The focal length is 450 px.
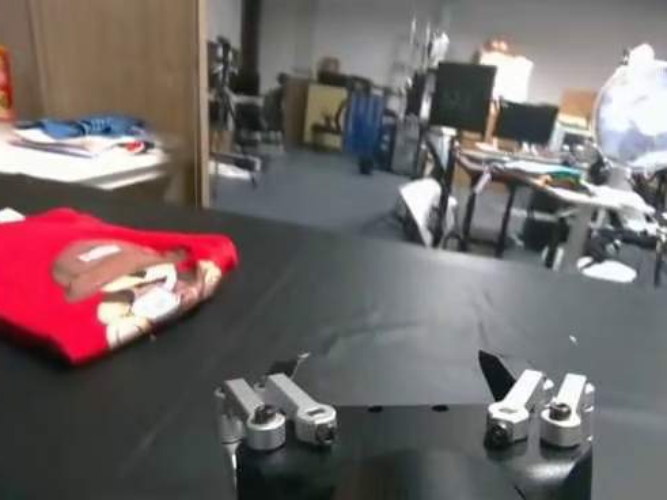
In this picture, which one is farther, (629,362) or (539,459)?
(629,362)

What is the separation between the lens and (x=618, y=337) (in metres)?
0.530

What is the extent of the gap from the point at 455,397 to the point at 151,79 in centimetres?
158.6

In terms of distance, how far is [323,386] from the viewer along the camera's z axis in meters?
0.375

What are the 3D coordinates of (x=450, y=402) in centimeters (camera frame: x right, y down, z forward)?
(10.0, 13.0, 37.1)

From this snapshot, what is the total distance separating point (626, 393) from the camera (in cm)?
41.1

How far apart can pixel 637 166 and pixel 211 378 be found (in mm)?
1564

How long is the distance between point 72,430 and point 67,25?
1681 mm

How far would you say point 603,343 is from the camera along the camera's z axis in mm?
509

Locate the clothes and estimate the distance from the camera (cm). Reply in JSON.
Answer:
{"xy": [68, 272], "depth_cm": 42.7}

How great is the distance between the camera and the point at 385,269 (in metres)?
0.663

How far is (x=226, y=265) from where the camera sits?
20.30 inches

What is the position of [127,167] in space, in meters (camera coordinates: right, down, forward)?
(-0.487, -0.195, 1.118)

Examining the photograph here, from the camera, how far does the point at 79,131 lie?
1.204 m

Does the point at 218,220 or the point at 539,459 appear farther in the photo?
the point at 218,220

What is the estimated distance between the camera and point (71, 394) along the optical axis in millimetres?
335

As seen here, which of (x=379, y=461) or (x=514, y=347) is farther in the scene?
(x=514, y=347)

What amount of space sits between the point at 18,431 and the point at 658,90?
175.3 cm
